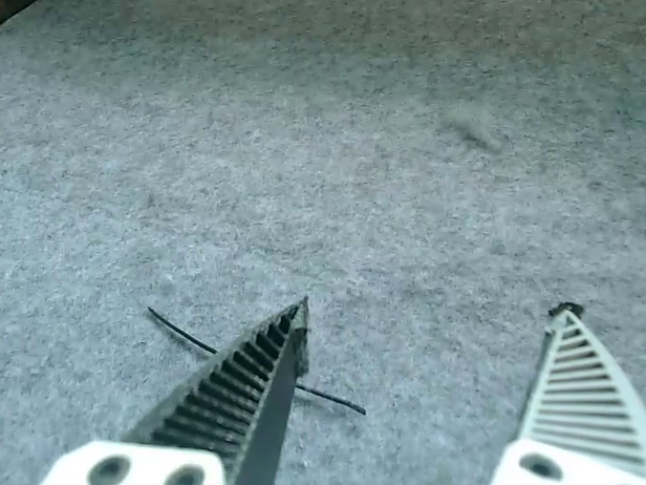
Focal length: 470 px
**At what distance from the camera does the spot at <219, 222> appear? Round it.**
roughly 25cm

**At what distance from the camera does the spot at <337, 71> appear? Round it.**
roughly 32cm

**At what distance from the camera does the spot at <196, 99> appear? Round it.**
roughly 32cm

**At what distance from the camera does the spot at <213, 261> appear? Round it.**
roughly 23cm

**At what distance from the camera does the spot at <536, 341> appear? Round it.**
roughly 19cm

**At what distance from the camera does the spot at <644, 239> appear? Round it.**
roughly 21cm

